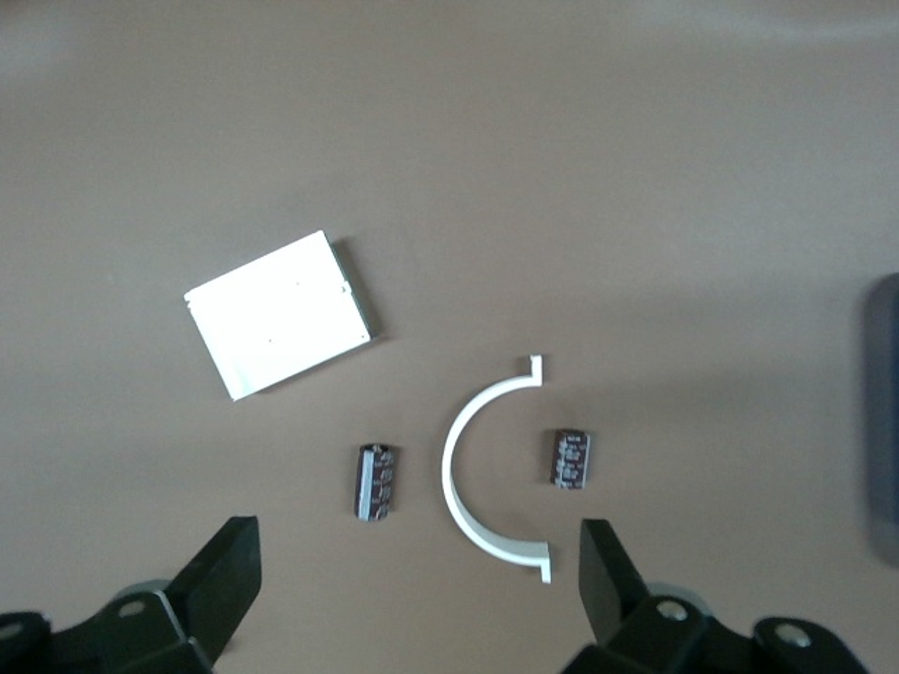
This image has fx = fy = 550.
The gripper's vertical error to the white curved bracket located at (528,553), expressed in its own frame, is 15 cm down.
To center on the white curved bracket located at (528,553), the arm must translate right.
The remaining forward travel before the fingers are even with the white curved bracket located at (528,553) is 30 cm.
